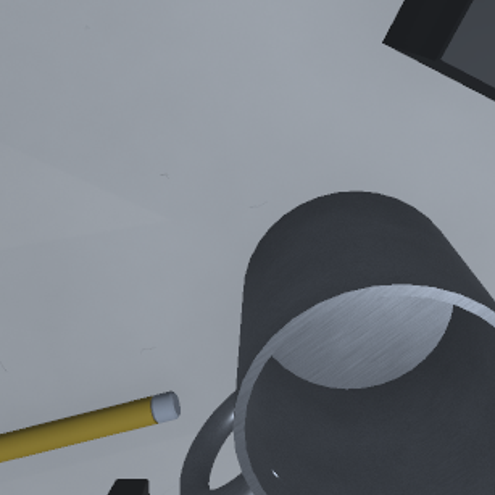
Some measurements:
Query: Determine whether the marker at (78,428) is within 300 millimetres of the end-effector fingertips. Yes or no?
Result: yes
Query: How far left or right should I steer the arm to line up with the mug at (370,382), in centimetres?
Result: Estimate: 2.9 centimetres right.
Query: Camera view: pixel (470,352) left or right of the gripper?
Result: For pixel (470,352), it's right.
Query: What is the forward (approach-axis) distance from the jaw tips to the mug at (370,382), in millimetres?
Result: Estimated 125 millimetres.
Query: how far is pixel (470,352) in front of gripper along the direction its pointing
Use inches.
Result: Roughly 3.9 inches.
